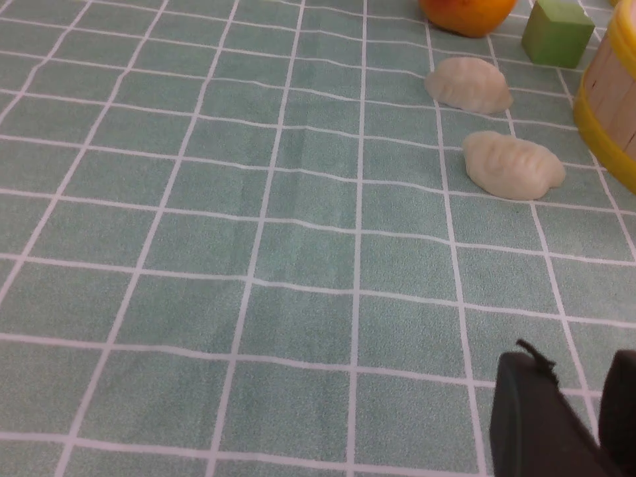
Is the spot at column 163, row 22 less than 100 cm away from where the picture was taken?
yes
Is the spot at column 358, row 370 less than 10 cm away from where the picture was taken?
no
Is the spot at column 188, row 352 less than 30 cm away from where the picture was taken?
yes
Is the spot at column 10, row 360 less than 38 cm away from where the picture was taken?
yes
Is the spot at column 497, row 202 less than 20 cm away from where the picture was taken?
no
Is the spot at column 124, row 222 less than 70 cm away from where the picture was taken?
yes
